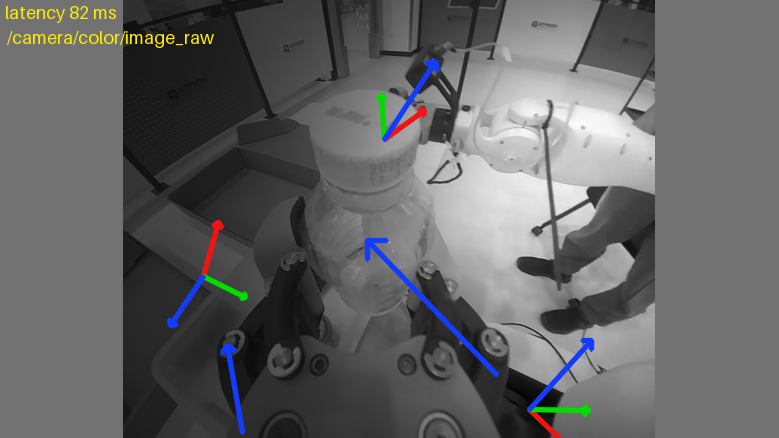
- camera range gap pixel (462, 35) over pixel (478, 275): 2.33 meters
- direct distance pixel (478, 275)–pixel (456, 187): 0.72 meters
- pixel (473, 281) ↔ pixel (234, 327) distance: 1.12 meters
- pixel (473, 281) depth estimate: 1.16 meters
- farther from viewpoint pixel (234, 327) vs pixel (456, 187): pixel (456, 187)
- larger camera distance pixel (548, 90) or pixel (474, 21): pixel (548, 90)
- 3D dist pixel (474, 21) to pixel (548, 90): 2.05 meters
